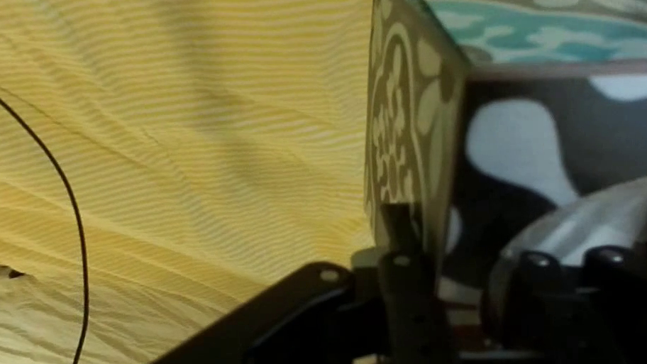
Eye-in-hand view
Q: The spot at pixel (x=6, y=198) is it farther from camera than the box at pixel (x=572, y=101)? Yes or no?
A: yes
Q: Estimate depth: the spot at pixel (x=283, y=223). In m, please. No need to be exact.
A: 0.59 m
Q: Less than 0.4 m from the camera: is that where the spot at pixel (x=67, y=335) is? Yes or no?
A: no
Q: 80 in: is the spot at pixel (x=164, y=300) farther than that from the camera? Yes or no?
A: no
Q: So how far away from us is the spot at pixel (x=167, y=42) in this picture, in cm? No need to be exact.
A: 41 cm
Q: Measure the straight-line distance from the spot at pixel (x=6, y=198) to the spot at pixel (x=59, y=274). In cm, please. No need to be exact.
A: 20 cm
